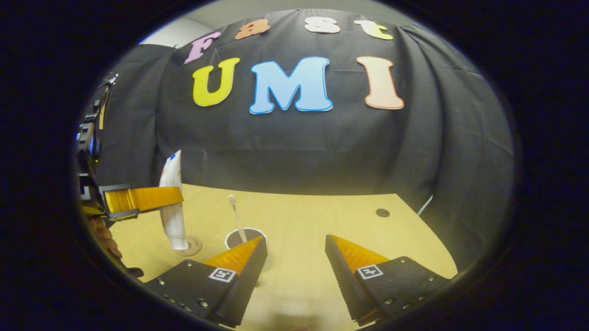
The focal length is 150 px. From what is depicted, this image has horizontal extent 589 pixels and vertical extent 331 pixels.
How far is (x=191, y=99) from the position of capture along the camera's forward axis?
0.582 metres

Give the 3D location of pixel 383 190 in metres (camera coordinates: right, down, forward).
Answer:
(0.396, 0.106, 0.575)

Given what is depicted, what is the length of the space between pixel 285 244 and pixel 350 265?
0.958 ft

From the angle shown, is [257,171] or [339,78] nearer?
[339,78]

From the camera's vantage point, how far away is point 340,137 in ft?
1.772

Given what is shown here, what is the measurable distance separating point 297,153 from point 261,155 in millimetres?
156

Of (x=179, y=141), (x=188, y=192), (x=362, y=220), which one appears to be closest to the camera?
(x=362, y=220)

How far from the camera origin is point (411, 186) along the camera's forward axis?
53.7cm

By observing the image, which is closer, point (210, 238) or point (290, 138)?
point (210, 238)

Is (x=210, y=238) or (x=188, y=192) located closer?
(x=210, y=238)

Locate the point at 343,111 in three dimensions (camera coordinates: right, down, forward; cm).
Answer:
(18.4, -24.9, 50.7)

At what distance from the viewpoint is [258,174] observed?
25.56 inches

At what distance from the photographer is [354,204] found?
508 millimetres

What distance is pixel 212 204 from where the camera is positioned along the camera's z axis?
18.83 inches

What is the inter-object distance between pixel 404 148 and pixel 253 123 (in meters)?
0.655

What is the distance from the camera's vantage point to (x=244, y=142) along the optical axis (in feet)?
2.027

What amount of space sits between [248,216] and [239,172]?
29.3 cm

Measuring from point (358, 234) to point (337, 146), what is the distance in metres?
0.370

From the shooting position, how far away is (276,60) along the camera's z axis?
485 millimetres

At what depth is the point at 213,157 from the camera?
66.0 cm

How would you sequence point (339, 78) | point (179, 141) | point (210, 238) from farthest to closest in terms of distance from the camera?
point (179, 141), point (339, 78), point (210, 238)

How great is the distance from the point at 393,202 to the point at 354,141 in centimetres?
32.5

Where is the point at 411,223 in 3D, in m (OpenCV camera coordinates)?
(0.387, 0.205, 0.349)
